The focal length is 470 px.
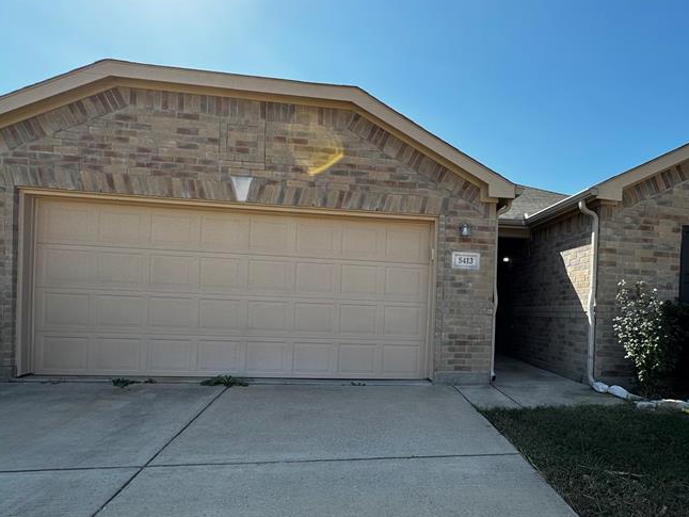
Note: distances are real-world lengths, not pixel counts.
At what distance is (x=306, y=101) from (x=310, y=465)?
5.25m

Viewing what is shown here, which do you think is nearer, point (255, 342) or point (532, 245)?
point (255, 342)

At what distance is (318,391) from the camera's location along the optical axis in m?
6.19

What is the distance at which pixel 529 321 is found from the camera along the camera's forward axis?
9030 mm

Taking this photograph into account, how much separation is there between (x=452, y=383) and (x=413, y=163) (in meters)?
3.32

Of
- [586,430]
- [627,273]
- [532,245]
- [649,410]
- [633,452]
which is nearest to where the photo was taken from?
[633,452]

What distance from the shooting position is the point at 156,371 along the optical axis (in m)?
7.06

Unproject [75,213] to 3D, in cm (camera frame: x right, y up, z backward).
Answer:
(-362, 54, -732)

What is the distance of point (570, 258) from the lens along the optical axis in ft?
24.5

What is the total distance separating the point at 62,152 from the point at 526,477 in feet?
23.5

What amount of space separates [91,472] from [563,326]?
6.83 metres

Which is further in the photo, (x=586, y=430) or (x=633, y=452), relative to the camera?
(x=586, y=430)

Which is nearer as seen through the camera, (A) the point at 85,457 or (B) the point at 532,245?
(A) the point at 85,457

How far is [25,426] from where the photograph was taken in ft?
16.0

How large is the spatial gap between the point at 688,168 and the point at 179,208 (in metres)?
7.74

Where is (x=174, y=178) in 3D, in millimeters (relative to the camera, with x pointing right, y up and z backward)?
(-2240, 1034, -7097)

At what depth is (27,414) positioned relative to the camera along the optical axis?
17.4 feet

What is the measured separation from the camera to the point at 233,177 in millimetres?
7083

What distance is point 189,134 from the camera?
7197mm

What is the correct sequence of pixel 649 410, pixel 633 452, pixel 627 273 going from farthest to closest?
pixel 627 273
pixel 649 410
pixel 633 452

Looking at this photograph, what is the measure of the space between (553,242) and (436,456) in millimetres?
5796

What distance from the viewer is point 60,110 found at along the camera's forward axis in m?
7.34

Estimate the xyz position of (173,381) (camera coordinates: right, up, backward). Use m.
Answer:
(-2.32, -1.77, -6.86)
